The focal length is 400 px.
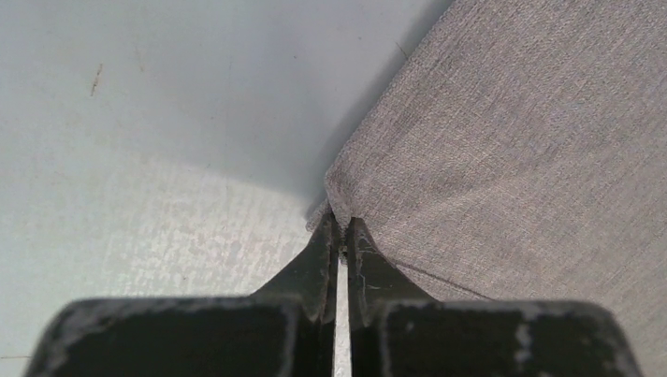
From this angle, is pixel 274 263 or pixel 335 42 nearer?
pixel 335 42

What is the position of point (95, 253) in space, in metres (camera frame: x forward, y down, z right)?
(0.138, 0.022, -0.080)

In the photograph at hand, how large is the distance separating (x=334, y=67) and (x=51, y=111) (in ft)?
0.266

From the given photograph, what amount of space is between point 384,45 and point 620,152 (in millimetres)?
132

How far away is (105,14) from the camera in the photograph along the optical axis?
0.342 ft

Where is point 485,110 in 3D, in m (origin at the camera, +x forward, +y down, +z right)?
(0.150, -0.030, 0.058)

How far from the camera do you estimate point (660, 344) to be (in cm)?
28.8

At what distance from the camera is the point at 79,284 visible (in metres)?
0.143

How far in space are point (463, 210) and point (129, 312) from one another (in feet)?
0.507

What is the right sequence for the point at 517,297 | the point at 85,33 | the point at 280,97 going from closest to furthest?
the point at 85,33 → the point at 280,97 → the point at 517,297

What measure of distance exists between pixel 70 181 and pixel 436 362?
5.05 inches

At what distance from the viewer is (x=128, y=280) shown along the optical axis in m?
0.147

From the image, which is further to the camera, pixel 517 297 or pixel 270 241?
pixel 517 297

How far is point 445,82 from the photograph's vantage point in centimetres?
14.0

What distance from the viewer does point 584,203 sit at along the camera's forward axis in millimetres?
191

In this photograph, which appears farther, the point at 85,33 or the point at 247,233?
the point at 247,233

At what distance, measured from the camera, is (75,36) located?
105 mm

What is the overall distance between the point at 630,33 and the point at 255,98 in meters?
0.147

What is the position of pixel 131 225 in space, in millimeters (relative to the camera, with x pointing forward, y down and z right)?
(136, 12, -67)

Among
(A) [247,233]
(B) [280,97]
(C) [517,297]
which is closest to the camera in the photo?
(B) [280,97]

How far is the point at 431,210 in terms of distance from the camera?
0.166 meters

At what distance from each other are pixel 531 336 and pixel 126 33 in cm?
11.7

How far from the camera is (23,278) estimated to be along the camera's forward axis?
136 millimetres
